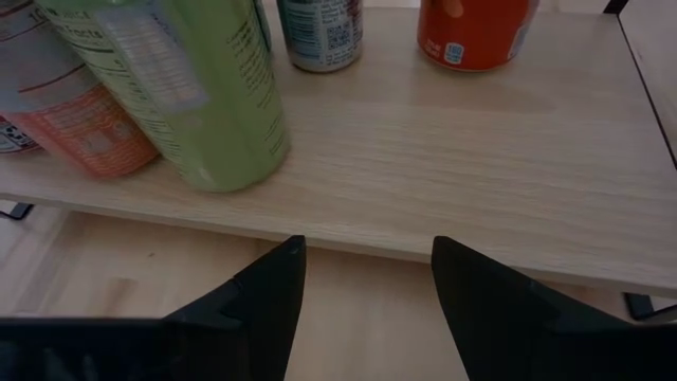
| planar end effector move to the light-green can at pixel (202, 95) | Left: 6.3 centimeters; up: 4.6 centimeters. |
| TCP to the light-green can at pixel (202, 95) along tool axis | 3.9 centimeters. |
